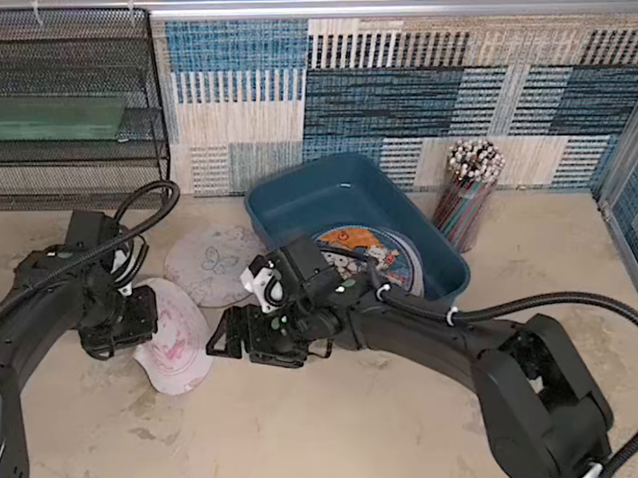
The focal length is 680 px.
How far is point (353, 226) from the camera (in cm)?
113.1
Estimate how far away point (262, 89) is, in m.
1.105
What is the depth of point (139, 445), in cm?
94.6
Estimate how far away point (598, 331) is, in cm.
105.7
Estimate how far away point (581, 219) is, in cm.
122.0
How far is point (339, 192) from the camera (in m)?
1.224
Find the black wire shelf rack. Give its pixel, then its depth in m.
(39, 114), 0.992 m
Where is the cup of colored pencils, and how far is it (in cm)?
(475, 164), 102.4 cm
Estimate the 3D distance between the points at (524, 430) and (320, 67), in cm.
69.8
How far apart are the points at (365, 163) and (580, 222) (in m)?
0.396
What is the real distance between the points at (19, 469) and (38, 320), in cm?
13.4
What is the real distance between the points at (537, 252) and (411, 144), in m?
0.282
